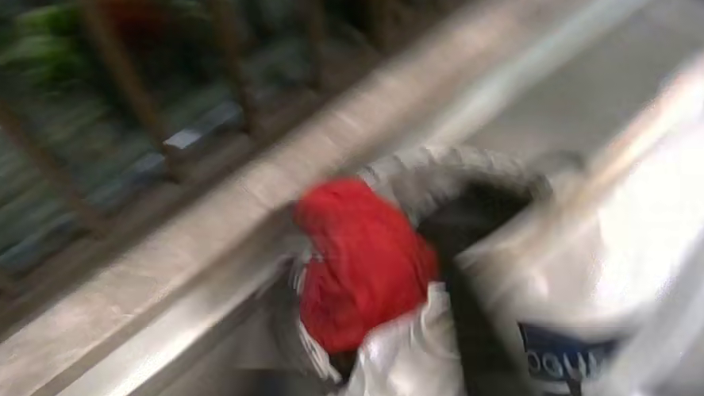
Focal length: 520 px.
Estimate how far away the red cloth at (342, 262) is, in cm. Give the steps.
Physical span ≈ 15.7 cm
Opposite edges: (302, 290), (407, 219)
Span in the image = √((407 - 302)² + (290 - 219)²) = 127 px
Depth = focal length · physical span / span in the image = 520 · 15.7 / 127 = 64.3 cm
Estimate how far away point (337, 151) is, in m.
0.80
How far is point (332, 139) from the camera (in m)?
0.81
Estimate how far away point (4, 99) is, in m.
0.52
